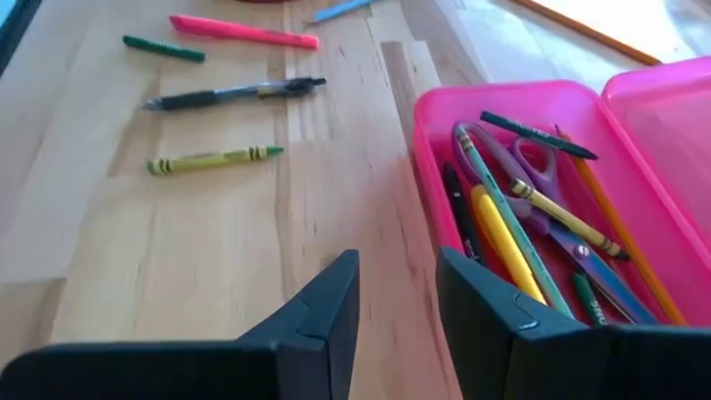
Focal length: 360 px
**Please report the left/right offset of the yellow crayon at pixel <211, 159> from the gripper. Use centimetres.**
11 to the left

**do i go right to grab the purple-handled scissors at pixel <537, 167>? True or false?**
True

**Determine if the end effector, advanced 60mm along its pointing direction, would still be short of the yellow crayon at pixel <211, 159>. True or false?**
True

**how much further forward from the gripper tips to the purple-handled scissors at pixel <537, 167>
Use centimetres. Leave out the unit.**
16

